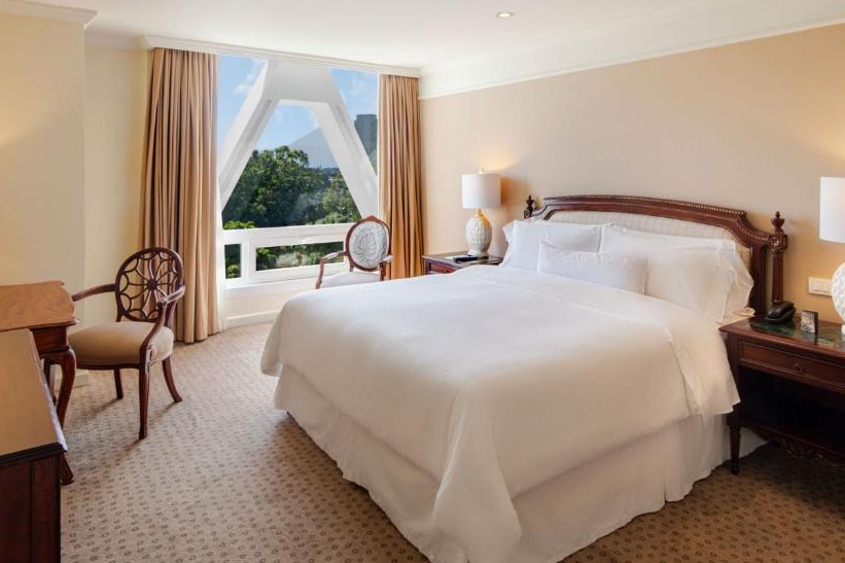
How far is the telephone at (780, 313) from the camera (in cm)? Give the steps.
Opposite edges: (766, 312), (795, 312)
True span parallel to the image plane ≈ 15.0 cm
Span in the image = 795 − 766 = 29 px
Focal length ≈ 550 px
Distance from the camera = focal length × true span / span in the image = 550 × 15.0 / 29 = 284.5 cm
